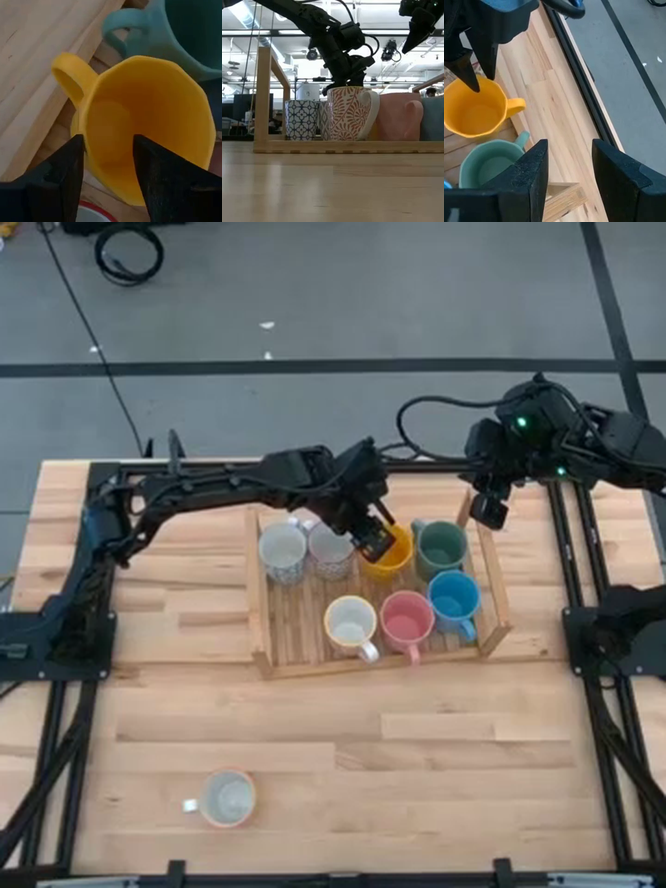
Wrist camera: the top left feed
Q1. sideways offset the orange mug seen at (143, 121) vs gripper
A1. 3.4 centimetres right to line up with the orange mug seen at (143, 121).

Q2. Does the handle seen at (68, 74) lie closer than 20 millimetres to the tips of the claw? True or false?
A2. false

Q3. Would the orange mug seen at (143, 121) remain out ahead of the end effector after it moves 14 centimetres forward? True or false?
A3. false

